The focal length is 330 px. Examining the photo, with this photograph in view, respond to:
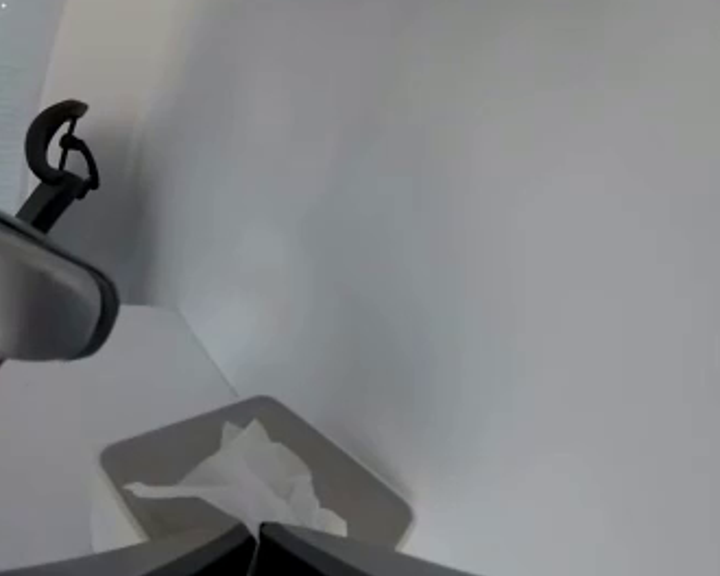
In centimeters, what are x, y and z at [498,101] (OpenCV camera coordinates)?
(8.6, -11.2, 19.7)

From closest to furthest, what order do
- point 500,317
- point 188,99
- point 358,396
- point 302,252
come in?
1. point 500,317
2. point 358,396
3. point 302,252
4. point 188,99

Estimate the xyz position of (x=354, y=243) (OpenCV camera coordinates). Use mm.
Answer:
(-4, -34, 258)

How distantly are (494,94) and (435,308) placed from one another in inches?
5.33

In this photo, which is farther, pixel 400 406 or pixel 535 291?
pixel 400 406

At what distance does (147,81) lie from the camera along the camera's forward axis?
0.790m

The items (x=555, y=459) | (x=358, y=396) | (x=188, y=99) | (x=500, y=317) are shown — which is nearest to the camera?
(x=555, y=459)

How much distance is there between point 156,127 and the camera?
0.667 metres

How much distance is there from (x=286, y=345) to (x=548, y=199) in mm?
226

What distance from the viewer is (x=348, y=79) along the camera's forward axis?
28.0 cm

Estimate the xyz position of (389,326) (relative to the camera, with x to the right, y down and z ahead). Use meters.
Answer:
(0.020, 0.025, 0.228)

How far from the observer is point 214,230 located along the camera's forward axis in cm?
41.4

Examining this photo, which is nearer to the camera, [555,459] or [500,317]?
[555,459]

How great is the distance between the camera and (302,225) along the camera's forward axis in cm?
29.8

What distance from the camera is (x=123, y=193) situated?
0.837 meters

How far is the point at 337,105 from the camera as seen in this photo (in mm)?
285

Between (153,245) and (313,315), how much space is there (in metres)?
0.508

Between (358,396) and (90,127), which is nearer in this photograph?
(358,396)

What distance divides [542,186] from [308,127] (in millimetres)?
213

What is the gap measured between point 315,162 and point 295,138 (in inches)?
1.82

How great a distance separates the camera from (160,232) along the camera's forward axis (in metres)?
0.577

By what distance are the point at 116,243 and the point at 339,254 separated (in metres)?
0.926

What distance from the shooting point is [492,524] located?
15.9cm
